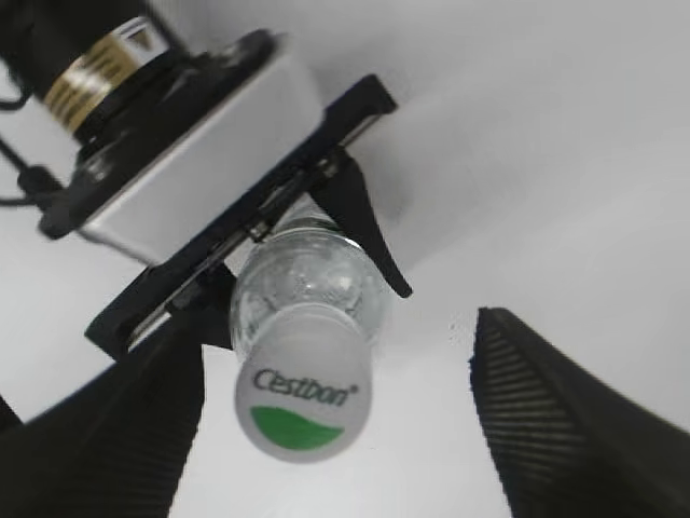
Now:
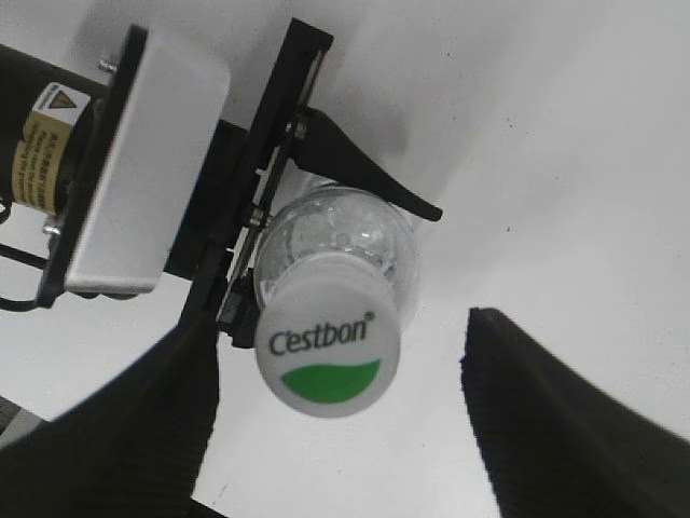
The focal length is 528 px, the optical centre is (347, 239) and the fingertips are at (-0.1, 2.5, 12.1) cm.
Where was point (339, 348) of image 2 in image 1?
[315, 404]
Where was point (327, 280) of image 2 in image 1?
[326, 342]
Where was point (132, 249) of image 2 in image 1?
[159, 224]
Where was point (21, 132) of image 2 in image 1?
[90, 46]
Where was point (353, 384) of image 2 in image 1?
[314, 439]
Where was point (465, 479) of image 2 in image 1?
out of view
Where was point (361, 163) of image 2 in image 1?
[368, 222]
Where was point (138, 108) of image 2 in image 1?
[232, 112]
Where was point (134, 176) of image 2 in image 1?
[195, 165]
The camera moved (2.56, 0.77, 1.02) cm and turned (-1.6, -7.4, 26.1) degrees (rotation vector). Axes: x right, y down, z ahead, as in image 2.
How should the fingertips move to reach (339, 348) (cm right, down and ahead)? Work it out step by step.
Match in image 1: (315, 404)
Lens distortion: small
Without the rotation = (315, 404) rotated by (1.6, 7.4, -26.1) degrees = (454, 372)
Parallax in x = 454 - 339 = 115 px
Pixels from centre = 454 - 347 = 107 px
Depth = (focal length * move right - pixels from centre * move ahead) / parallax = (528 * 2.56 - 107 * 1.02) / 115 = (1351.68 - 109.14) / 115 = 1242.54 / 115 = 10.8 cm
Right of the camera = (x - centre x) * depth / focal length = (339 - 347) * 10.8 / 528 = -0.2 cm
Down from the camera = (y - centre y) * depth / focal length = (348 - 239) * 10.8 / 528 = 2.2 cm
From the fingertips = (right, down, depth) - fingertips = (-0.2, 2.2, 10.8) - (-0.1, 2.5, 12.1) = (-0.1, -0.3, -1.3) cm
Between the fingers? yes
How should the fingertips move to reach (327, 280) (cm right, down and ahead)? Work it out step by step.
Match in image 1: (326, 342)
Lens distortion: small
Without the rotation = (326, 342) rotated by (1.6, 7.4, -26.1) degrees = (436, 311)
Parallax in x = 436 - 327 = 109 px
Pixels from centre = 436 - 347 = 89 px
Depth = (focal length * move right - pixels from centre * move ahead) / parallax = (528 * 2.56 - 89 * 1.02) / 109 = (1351.68 - 90.78) / 109 = 1260.9 / 109 = 11.6 cm
Right of the camera = (x - centre x) * depth / focal length = (327 - 347) * 11.6 / 528 = -0.4 cm
Down from the camera = (y - centre y) * depth / focal length = (280 - 239) * 11.6 / 528 = 0.9 cm
From the fingertips = (right, down, depth) - fingertips = (-0.4, 0.9, 11.6) - (-0.1, 2.5, 12.1) = (-0.3, -1.6, -0.5) cm
Between the fingers? maybe
